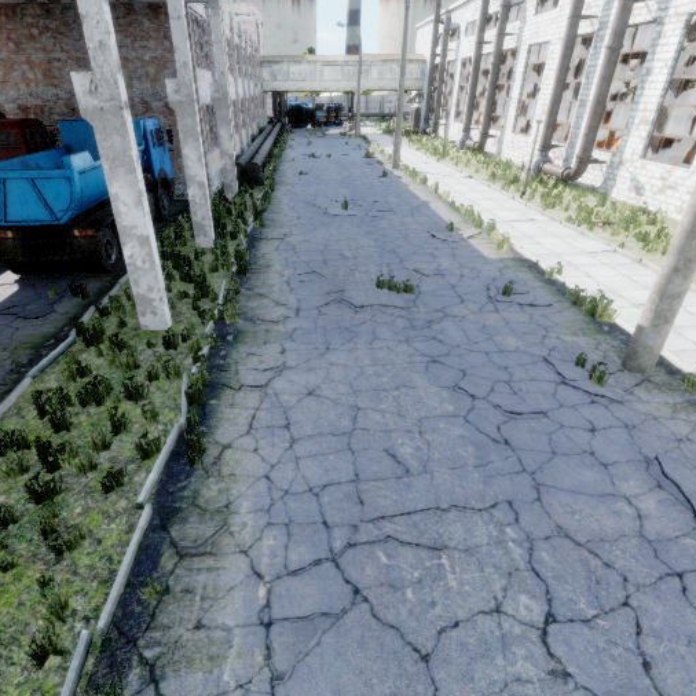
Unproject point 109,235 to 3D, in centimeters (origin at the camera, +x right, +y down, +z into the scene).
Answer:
(-690, -322, 1222)

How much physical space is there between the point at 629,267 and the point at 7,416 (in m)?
15.7

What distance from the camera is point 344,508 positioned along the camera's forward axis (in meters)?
5.57

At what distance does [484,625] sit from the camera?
4438 mm

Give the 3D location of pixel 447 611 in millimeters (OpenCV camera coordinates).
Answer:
(991, 2669, 4530)

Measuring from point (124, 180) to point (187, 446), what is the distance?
17.1 feet

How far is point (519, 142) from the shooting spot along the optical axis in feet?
101

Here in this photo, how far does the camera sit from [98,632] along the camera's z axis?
4.05 metres

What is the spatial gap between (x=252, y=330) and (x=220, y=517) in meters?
4.96

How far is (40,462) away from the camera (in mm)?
5991

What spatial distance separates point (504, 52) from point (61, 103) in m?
30.1

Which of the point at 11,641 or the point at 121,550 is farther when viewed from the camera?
the point at 121,550

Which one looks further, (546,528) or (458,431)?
(458,431)

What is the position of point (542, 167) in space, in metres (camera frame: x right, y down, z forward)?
(10.79, -10.12, 25.59)

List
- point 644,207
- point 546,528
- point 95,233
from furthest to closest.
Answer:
1. point 644,207
2. point 95,233
3. point 546,528

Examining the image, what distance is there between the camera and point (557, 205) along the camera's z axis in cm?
2018

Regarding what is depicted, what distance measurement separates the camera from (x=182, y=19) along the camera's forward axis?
11551mm

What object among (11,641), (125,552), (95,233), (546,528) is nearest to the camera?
(11,641)

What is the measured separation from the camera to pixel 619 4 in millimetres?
19412

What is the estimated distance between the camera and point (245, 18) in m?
46.4

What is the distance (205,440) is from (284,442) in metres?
1.19

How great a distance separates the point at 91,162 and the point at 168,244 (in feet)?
11.6

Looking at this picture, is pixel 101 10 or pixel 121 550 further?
pixel 101 10
